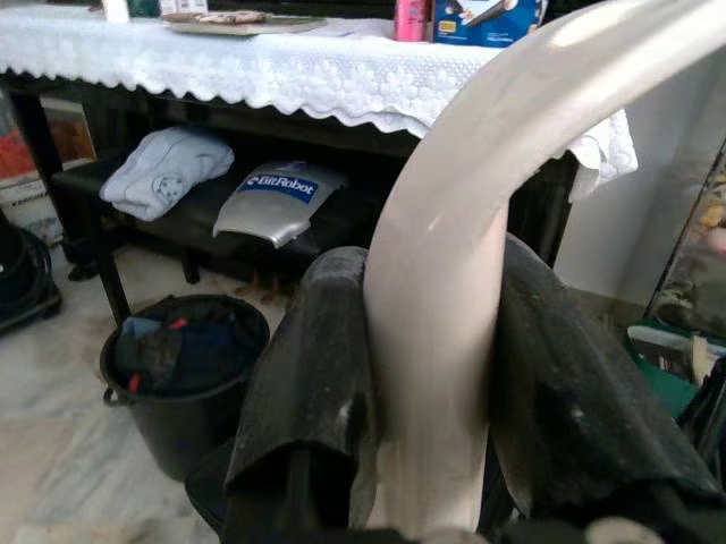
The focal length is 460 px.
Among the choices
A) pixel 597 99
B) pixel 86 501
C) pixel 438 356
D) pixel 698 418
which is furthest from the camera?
pixel 86 501

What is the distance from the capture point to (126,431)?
0.974 meters

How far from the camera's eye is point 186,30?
2.501ft

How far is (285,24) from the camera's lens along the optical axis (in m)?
0.790

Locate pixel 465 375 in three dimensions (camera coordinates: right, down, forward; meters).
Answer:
(0.015, 0.017, 0.069)

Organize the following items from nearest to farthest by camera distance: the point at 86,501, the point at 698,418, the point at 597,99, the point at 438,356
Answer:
the point at 438,356, the point at 597,99, the point at 698,418, the point at 86,501

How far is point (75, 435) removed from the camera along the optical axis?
0.963m

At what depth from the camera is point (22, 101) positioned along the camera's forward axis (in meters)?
1.187

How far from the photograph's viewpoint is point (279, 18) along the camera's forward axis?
2.789 feet

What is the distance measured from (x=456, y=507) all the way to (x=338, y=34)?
730 mm

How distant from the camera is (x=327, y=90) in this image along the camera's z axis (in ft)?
2.233

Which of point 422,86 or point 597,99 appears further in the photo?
point 422,86

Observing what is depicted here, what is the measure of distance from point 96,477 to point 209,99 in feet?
2.466

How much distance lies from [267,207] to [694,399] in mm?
676

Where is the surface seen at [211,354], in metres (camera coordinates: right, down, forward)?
(-0.272, 0.160, 0.819)

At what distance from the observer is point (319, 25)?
0.797m

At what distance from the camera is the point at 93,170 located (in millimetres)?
1014

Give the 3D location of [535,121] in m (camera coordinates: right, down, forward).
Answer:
(0.033, -0.027, 0.088)

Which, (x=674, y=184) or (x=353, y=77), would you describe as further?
(x=674, y=184)

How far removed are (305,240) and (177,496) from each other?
55.3cm

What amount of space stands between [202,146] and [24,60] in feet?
1.419

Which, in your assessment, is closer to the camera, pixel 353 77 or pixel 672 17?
pixel 672 17

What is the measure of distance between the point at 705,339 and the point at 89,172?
1312 millimetres
